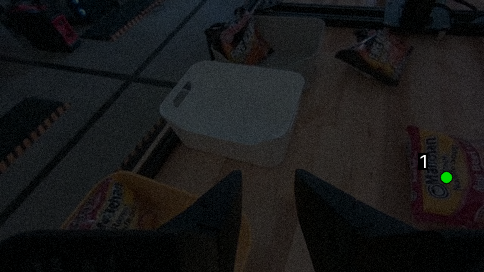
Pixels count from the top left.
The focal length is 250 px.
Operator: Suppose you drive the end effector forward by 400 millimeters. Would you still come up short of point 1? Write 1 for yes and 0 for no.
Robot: 0
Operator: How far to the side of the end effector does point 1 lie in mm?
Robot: 237 millimeters right
